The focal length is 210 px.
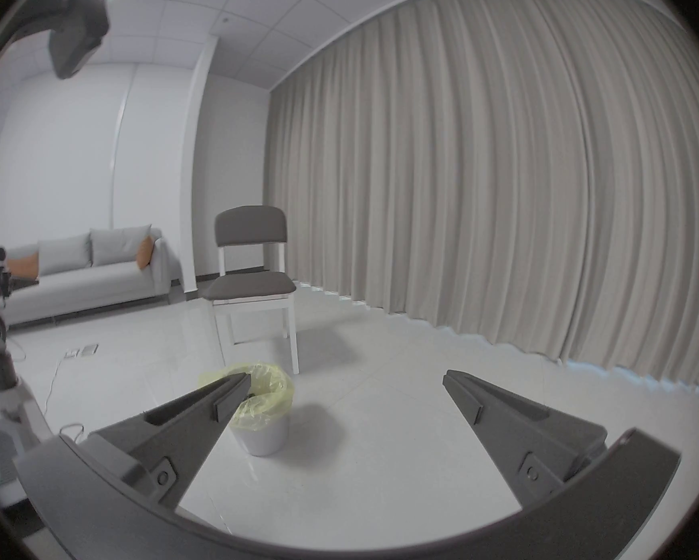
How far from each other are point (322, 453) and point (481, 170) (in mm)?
1539

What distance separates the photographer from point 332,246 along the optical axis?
2040mm

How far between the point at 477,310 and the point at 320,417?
110.3cm

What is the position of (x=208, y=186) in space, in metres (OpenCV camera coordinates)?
(-1.850, -1.216, 2.250)

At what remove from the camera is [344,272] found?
1987 mm

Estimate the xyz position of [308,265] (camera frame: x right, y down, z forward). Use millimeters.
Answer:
(-462, -164, 2343)

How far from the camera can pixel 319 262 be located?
2.233 m

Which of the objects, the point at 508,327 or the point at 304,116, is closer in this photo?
the point at 508,327

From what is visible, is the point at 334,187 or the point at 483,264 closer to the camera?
the point at 483,264

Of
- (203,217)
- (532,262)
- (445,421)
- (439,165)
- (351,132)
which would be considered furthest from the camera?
(203,217)

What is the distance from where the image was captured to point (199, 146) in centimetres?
202.0

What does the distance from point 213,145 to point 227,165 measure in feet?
1.071

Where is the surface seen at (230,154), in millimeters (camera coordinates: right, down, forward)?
(-1646, -1724, 2352)

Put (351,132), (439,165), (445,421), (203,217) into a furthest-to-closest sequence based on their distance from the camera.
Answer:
(203,217) > (351,132) > (439,165) > (445,421)

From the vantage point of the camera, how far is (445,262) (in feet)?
4.188

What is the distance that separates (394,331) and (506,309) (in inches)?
28.00

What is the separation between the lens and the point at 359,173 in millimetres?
1636

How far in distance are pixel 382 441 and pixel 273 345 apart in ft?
2.710

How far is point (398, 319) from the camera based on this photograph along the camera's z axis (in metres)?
1.547

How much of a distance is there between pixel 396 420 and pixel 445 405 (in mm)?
221

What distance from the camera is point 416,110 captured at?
118.4 cm

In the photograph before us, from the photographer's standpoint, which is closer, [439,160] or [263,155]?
[439,160]

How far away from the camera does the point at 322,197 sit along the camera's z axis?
2.030m
